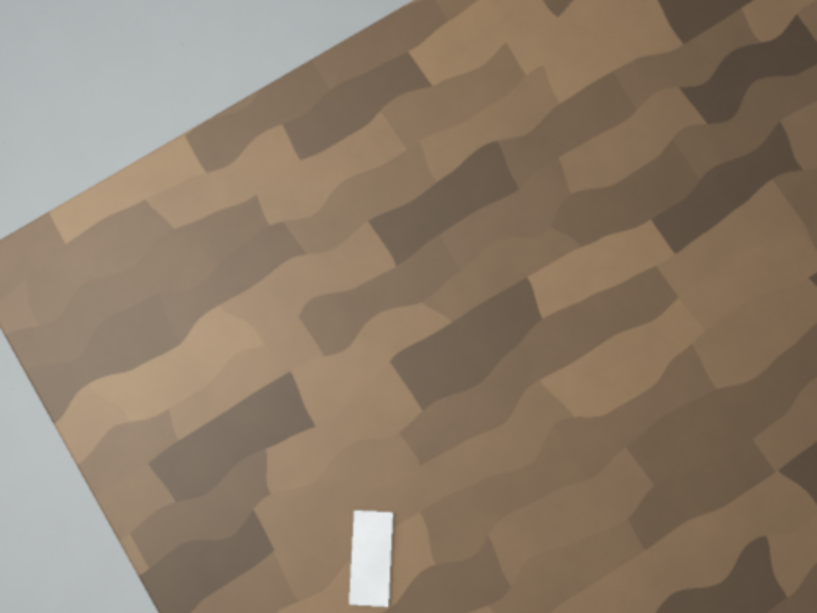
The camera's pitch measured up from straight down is 13°.
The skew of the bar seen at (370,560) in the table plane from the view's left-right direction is 87°.
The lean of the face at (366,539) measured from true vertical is 90°.
